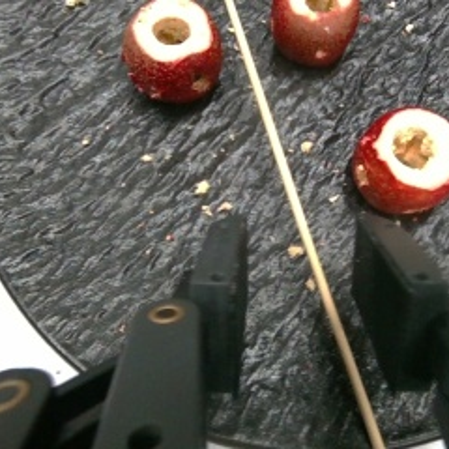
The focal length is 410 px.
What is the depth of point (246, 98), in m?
0.137
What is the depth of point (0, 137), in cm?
11.9
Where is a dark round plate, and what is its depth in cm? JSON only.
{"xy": [92, 221], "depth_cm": 11.8}
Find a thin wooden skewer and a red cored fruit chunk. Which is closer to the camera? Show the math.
Thin wooden skewer: pixel (371, 425), depth ≈ 10.0 cm
Red cored fruit chunk: pixel (171, 38), depth ≈ 12.6 cm
Compare the depths: 10.0 < 12.6
Closer: thin wooden skewer
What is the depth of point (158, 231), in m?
0.121
